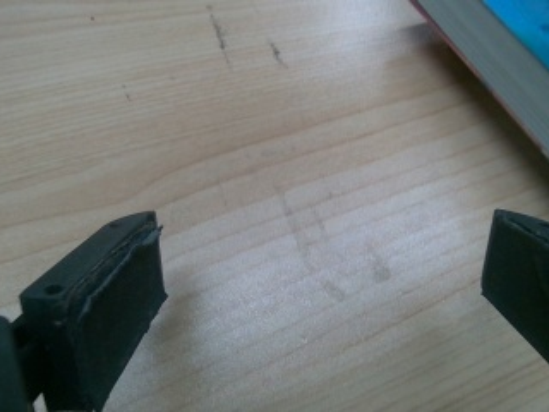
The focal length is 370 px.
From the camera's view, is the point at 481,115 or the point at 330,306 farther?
the point at 481,115

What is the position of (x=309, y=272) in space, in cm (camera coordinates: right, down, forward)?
(1.1, 2.1, 11.7)

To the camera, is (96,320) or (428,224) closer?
(96,320)

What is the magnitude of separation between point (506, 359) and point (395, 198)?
5.9 cm

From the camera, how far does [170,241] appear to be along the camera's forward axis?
0.12 meters

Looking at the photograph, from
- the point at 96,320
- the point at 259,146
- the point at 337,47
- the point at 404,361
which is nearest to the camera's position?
the point at 96,320

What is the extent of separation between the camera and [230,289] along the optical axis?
114 mm

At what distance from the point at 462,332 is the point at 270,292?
5.9 cm

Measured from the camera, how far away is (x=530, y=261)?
7.5cm

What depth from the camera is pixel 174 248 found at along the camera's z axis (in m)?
0.12

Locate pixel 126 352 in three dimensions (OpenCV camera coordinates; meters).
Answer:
(-0.030, 0.029, 0.074)

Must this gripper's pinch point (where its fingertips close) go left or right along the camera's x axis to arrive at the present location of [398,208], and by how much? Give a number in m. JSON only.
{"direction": "right", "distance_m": 0.031}

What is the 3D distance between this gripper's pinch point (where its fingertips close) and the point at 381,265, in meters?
0.03

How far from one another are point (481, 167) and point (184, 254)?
0.11 m

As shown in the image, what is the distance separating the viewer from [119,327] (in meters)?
0.07

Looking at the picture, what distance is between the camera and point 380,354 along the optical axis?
10.7 cm

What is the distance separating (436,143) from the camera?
141 mm

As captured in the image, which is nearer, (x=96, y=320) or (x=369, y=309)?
(x=96, y=320)

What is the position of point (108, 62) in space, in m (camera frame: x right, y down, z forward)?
(-0.068, -0.059, 0.154)

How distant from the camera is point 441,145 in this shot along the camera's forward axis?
0.464 feet

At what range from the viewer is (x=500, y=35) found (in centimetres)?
12.3

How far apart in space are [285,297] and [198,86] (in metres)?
0.09

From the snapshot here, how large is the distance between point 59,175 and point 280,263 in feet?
0.27

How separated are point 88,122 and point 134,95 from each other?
2.0 centimetres

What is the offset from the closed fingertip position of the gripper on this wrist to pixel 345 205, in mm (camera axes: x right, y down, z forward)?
(13, -8, 15)

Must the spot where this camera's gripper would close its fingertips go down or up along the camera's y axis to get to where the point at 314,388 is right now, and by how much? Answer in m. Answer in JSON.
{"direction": "down", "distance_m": 0.043}

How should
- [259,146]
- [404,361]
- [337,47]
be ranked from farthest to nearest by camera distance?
[337,47] → [259,146] → [404,361]
